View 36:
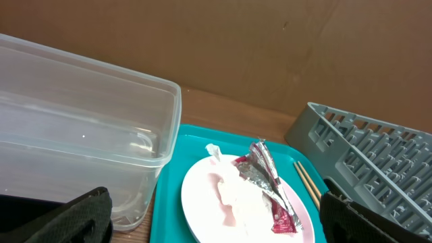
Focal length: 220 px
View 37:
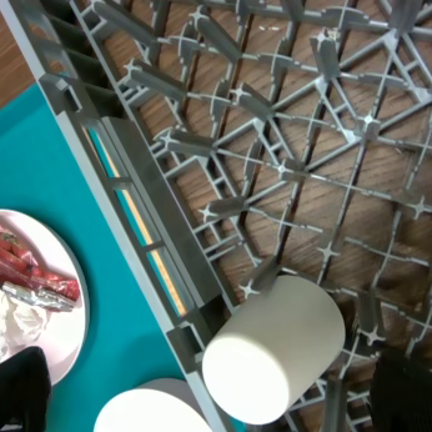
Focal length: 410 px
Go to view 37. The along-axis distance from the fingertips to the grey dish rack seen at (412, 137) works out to 0.209 meters.
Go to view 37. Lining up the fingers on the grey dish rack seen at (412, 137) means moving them 0.140 meters to the right and 0.009 meters up.
